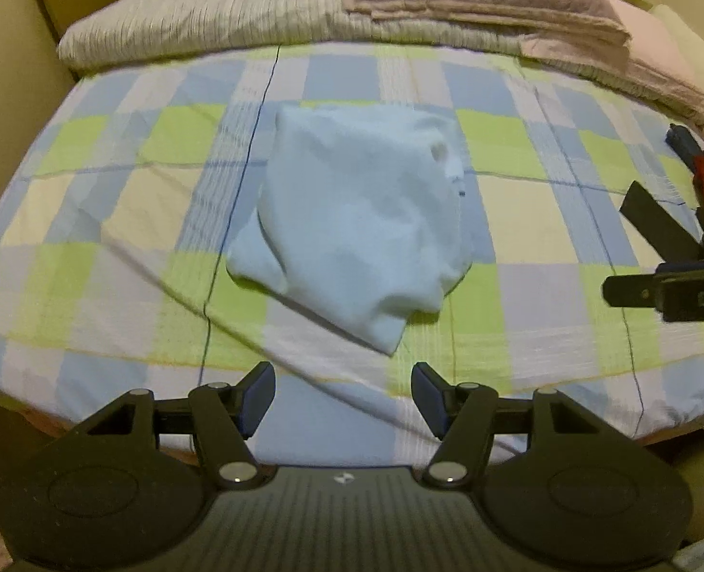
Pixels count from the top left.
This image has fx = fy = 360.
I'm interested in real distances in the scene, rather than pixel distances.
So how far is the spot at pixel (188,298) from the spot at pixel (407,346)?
I'd say 273 millimetres.
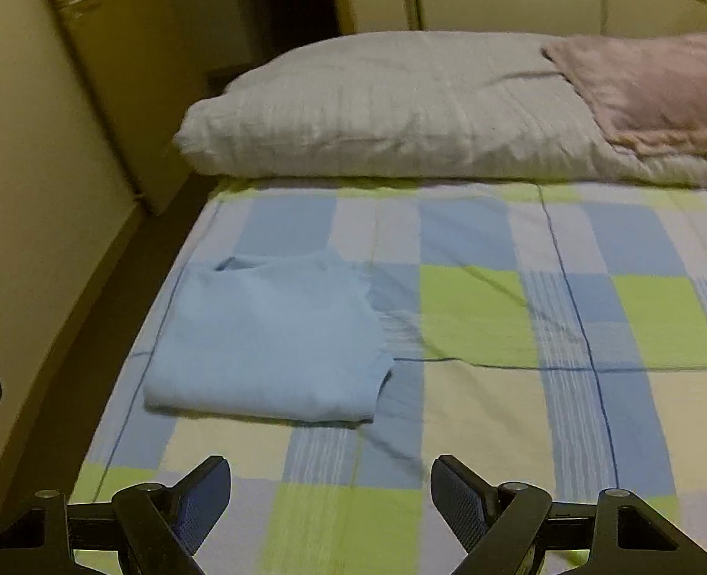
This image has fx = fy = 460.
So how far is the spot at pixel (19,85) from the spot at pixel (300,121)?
I'd say 1128 millimetres.
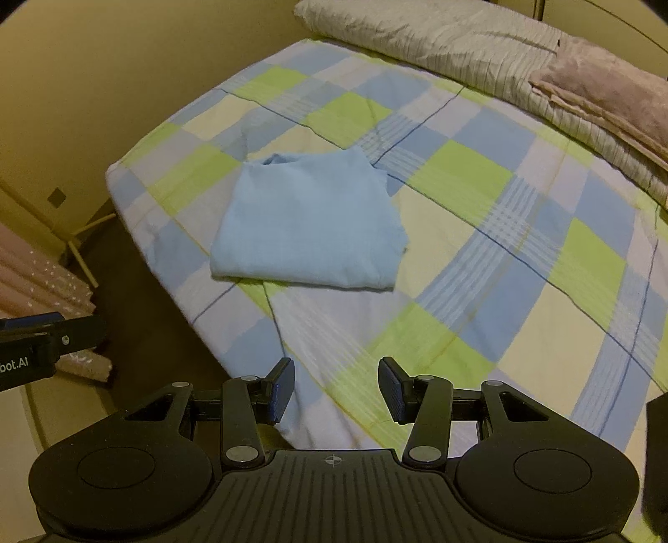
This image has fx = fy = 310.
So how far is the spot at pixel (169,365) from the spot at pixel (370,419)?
I'd say 874 millimetres.
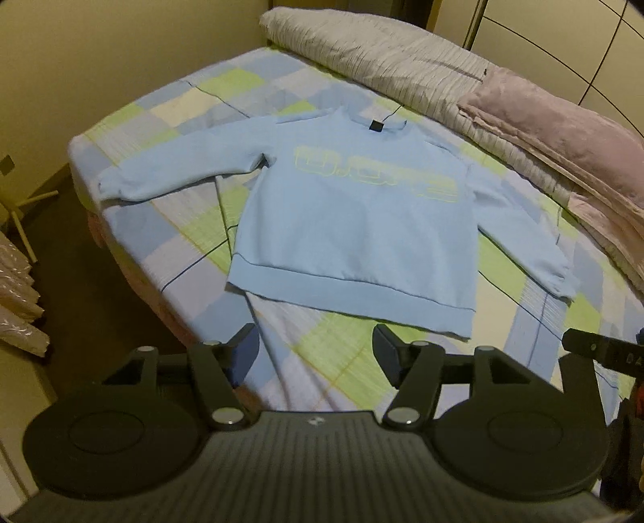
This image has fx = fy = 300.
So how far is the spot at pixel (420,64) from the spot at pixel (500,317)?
I'd say 836 millimetres.
